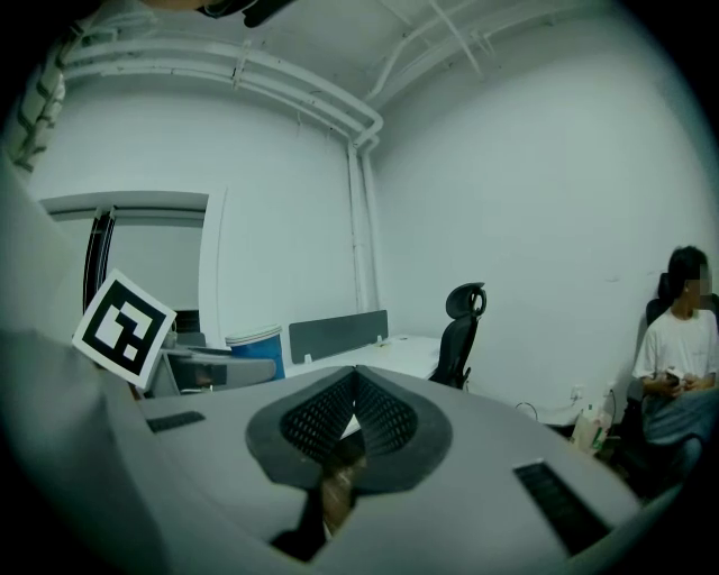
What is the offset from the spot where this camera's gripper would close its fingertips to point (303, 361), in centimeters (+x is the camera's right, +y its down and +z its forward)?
(-29.7, 38.2, 81.3)

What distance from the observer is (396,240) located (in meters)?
1.459

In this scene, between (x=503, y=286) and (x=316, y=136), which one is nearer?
(x=503, y=286)

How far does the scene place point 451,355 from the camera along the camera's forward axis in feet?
2.109

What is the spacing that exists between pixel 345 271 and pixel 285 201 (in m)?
0.678

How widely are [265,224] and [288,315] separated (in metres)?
0.595

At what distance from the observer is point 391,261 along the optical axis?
148.5 centimetres

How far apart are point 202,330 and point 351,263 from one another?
3.613 feet

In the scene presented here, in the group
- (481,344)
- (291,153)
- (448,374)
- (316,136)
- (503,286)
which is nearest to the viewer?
(448,374)

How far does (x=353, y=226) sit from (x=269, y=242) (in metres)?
0.729

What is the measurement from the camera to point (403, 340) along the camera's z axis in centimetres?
126.9

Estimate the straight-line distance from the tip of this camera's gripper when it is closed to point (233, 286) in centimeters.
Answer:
98.3

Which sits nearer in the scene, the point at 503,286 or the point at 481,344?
the point at 503,286

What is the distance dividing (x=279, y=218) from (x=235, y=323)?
2.332 feet

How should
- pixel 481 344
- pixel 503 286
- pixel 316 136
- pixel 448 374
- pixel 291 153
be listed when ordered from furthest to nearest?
pixel 316 136 → pixel 291 153 → pixel 481 344 → pixel 503 286 → pixel 448 374

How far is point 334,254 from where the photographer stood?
1287 millimetres

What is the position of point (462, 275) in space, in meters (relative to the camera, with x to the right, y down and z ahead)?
(0.757, -0.074, 1.104)

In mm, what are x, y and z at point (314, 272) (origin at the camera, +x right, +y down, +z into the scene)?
(-295, -96, 1163)

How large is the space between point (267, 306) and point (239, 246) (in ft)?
1.269

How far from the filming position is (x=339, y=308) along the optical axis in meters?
1.265

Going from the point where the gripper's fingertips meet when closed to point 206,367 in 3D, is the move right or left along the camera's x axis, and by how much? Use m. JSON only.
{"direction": "left", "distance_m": 0.128}

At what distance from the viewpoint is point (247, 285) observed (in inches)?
34.52

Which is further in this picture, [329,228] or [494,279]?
[329,228]

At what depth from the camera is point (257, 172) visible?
0.948 metres

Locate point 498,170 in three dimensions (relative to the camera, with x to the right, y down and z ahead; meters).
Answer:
(1.013, -0.830, 0.865)

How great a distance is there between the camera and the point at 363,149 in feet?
5.266

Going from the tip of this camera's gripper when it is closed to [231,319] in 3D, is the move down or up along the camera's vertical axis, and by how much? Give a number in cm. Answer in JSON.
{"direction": "down", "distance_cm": 12.9}
